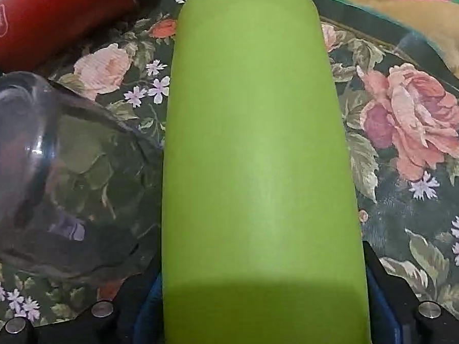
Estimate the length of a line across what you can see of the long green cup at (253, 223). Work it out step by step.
Real span: about 5.5 cm
Endpoints: (162, 230), (356, 216)
Span in the image = sqrt((356 - 162)^2 + (230 - 216)^2) = 195 px
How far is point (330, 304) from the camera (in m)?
0.070
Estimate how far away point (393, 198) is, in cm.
13.2
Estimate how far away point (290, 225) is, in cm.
7.4
